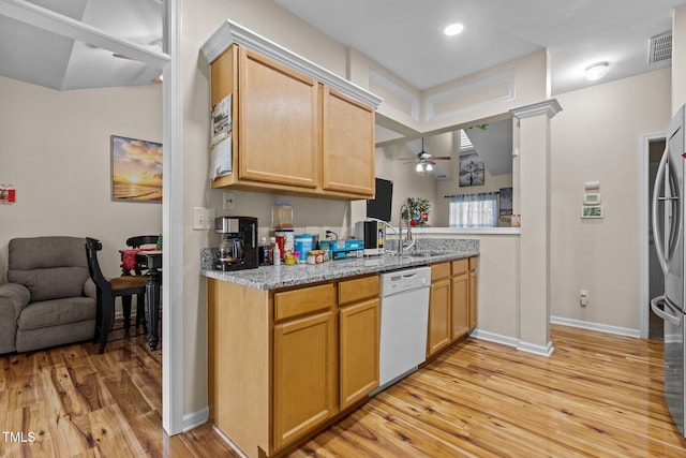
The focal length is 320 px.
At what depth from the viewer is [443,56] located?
3.03 m

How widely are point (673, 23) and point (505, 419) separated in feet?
10.1

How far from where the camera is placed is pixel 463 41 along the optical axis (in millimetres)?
2799

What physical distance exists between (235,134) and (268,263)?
84 centimetres

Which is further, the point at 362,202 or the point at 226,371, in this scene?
the point at 362,202

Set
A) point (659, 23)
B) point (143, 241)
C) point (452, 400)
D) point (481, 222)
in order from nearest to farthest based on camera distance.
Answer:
point (452, 400) < point (659, 23) < point (143, 241) < point (481, 222)

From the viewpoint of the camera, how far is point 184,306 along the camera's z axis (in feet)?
5.93

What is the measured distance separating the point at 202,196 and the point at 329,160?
0.88m

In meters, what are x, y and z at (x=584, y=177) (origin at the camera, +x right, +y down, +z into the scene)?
(2.73, -0.58, 3.63)

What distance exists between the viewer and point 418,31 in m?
2.66

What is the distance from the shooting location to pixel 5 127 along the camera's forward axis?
11.2ft

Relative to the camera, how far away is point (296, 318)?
1576mm

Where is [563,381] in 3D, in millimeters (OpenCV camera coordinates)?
(1640, 1133, 2387)

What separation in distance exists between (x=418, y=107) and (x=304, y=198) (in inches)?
81.0

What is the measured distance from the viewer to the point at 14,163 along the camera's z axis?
3451mm

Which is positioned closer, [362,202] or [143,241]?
[362,202]

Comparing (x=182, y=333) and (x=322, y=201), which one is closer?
(x=182, y=333)

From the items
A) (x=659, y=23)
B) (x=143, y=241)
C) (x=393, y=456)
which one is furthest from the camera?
(x=143, y=241)

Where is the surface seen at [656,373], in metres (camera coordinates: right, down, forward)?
(2.44, 1.12, 2.49)

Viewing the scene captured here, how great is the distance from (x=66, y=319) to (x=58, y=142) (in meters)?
2.09

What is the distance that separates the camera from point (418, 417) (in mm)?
1915

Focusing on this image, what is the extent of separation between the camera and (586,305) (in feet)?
11.9

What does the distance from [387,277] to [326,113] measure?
3.95 ft
